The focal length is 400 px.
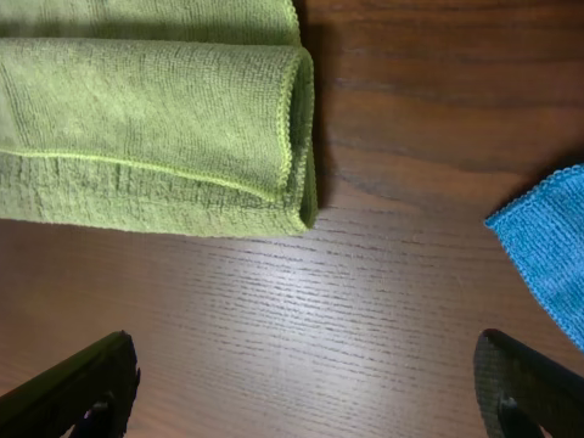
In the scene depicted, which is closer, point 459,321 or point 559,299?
point 559,299

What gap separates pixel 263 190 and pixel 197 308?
0.101 m

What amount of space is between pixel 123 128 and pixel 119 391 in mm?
149

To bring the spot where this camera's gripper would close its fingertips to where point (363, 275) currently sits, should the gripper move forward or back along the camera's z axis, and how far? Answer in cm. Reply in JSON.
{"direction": "forward", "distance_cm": 9.9}

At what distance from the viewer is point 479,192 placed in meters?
0.164

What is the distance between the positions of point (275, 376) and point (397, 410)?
7.0 cm

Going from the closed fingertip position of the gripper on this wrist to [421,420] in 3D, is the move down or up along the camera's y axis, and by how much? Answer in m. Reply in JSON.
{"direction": "down", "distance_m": 0.072}

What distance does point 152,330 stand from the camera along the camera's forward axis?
0.254 metres

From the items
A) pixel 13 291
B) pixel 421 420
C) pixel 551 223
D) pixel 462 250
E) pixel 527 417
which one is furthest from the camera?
pixel 13 291

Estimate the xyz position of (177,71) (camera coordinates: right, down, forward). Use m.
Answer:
(-0.048, -0.062, 0.166)

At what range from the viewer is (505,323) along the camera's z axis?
17.7cm

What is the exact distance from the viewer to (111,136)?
20.5 centimetres

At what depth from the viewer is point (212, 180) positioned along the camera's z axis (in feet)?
0.608

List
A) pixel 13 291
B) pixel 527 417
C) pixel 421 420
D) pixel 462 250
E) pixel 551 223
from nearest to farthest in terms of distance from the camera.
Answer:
pixel 527 417 → pixel 551 223 → pixel 462 250 → pixel 421 420 → pixel 13 291

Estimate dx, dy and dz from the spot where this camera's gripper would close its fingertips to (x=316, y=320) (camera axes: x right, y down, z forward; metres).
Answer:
(0.012, 0.020, 0.115)

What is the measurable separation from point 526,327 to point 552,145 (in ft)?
0.267

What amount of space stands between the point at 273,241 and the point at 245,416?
0.123 m

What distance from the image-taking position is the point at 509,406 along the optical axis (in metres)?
0.081

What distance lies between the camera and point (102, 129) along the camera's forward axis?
20.6 centimetres

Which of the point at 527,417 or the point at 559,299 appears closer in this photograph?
the point at 527,417

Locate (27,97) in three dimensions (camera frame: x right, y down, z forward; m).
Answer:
(-0.140, -0.064, 0.210)

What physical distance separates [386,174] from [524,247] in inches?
2.51

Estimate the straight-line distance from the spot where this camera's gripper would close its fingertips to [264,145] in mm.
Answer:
100

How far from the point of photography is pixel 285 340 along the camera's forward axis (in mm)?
221

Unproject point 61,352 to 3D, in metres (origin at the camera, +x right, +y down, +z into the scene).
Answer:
(-0.170, 0.098, 0.292)

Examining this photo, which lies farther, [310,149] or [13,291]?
[13,291]

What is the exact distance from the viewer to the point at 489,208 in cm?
16.5
